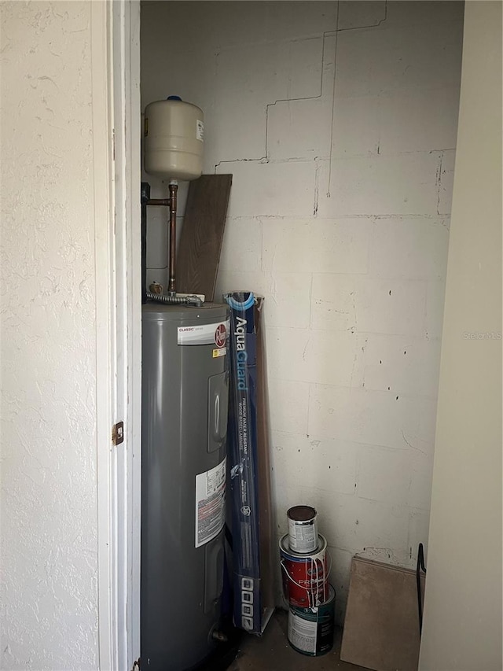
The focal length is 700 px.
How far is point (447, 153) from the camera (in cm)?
224.4
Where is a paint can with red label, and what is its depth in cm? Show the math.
Position in the image: (305, 574)
Opposite edges: (287, 534), (309, 606)
Apparent span = √((309 − 287)² + (606 − 534)²) = 75 px
Real span ≈ 25.7 cm
Depth = focal length × real span / apparent span = 700 × 25.7 / 75 = 239.9 cm
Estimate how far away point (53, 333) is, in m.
1.850
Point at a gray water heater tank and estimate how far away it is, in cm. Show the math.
Position in the image: (181, 482)
Opposite edges: (178, 668), (185, 306)
Apparent span = √((185 − 178)² + (668 − 306)²) = 362 px
Real span ≈ 111.3 cm
Depth = focal length × real span / apparent span = 700 × 111.3 / 362 = 215.2 cm
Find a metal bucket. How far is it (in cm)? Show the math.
Position in the image: (313, 627)
Opposite edges: (301, 652), (332, 587)
Apparent span = √((332 − 301)² + (652 − 587)²) = 72 px
Real span ≈ 24.6 cm
Depth = focal length × real span / apparent span = 700 × 24.6 / 72 = 239.2 cm
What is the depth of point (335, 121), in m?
2.359
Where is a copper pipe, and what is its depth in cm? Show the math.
Position in the image: (172, 238)
Opposite edges: (172, 293), (173, 184)
Apparent span = √((173 − 172)² + (293 − 184)²) = 109 px
Real span ≈ 37.1 cm
Depth = focal length × real span / apparent span = 700 × 37.1 / 109 = 238.3 cm
